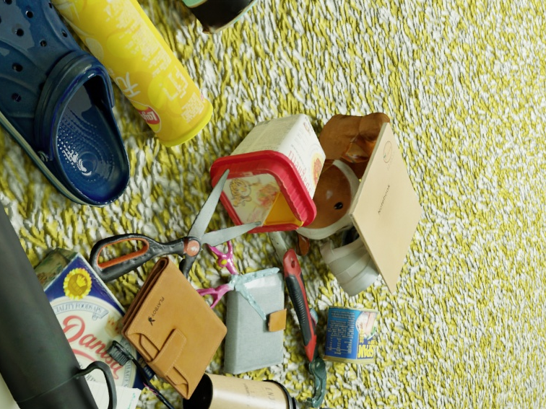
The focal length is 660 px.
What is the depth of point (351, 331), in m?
0.978
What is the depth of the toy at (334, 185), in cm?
91.2
